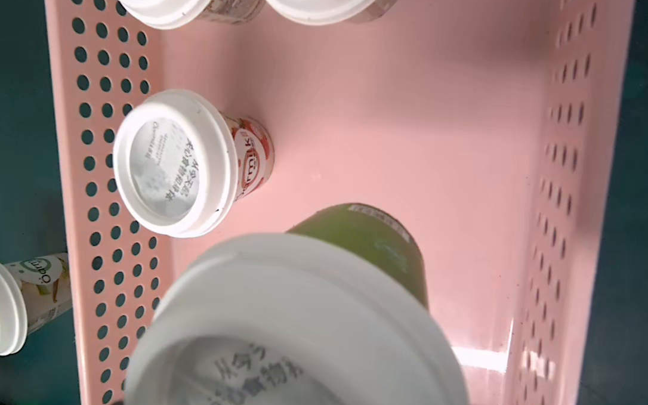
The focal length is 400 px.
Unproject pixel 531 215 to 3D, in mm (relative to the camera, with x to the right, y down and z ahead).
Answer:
(103, 6, 220)

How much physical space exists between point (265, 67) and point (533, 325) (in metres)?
0.196

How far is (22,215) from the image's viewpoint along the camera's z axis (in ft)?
1.206

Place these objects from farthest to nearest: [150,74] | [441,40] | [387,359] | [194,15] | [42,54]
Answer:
[42,54]
[150,74]
[441,40]
[194,15]
[387,359]

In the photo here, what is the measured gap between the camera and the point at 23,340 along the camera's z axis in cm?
28.9

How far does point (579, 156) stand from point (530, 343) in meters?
0.086

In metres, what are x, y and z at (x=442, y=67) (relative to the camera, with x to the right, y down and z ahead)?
(0.061, -0.067, 0.223)

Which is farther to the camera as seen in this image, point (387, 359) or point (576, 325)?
point (576, 325)

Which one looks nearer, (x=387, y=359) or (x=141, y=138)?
(x=387, y=359)

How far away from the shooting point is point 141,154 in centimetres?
20.6

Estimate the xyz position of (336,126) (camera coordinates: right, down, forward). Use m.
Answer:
(0.007, -0.043, 0.246)

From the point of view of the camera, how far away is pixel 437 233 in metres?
0.236

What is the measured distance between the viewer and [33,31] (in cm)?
32.8

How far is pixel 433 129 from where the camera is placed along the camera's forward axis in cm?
22.9

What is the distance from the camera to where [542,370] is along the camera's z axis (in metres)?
0.173

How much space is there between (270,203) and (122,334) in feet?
0.435

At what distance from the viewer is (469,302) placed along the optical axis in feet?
0.776

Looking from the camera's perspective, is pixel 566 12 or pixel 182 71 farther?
pixel 182 71

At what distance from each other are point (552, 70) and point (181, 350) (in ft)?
0.678

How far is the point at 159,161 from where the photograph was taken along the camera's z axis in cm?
20.7

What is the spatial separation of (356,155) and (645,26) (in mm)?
139

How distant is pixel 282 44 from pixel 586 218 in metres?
0.182

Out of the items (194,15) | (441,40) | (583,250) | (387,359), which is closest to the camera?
(387,359)
